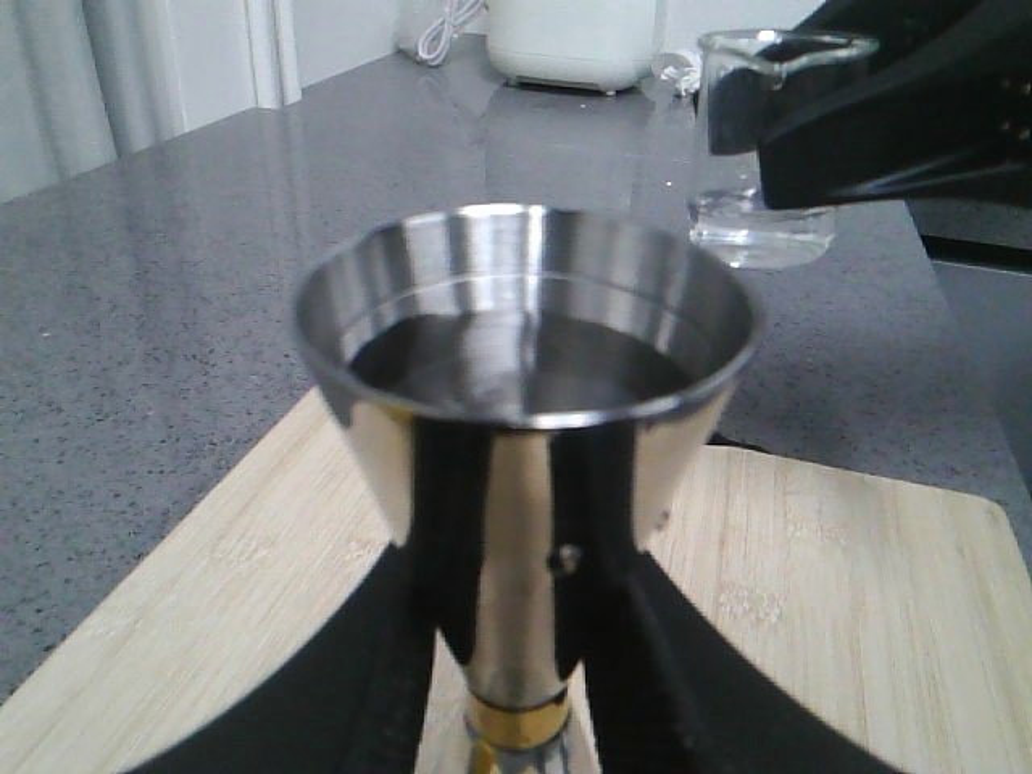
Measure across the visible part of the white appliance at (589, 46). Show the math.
True size ≈ 20.8 cm
Endpoints: (487, 46), (658, 46)
Apparent size = 658 - 487 = 171 px
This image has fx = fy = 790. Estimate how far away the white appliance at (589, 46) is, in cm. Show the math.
Distance from the camera = focal length * true size / apparent size = 790 * 20.8 / 171 = 96.1 cm
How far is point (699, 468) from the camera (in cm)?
31.1
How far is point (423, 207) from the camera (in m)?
0.602
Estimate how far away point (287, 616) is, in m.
0.238
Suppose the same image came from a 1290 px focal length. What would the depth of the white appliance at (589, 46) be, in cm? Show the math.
Distance from the camera = focal length * true size / apparent size = 1290 * 20.8 / 171 = 156.9 cm
